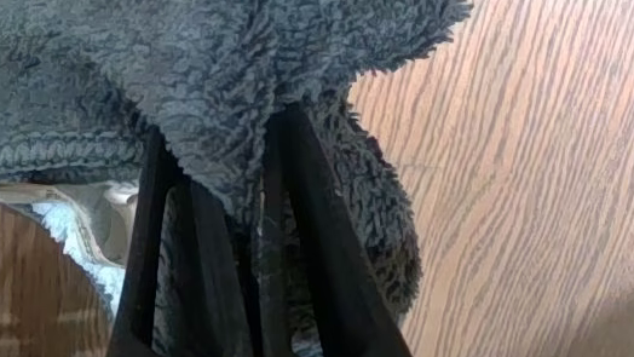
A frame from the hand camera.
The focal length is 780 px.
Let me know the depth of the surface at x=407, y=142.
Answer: Somewhere near 0.49 m.
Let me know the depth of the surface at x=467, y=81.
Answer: Somewhere near 0.48 m.
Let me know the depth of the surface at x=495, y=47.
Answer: Somewhere near 0.47 m.
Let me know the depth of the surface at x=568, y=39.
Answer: Somewhere near 0.48 m.
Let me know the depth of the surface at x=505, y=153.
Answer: Somewhere near 0.51 m.
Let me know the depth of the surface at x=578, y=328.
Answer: Somewhere near 0.57 m.
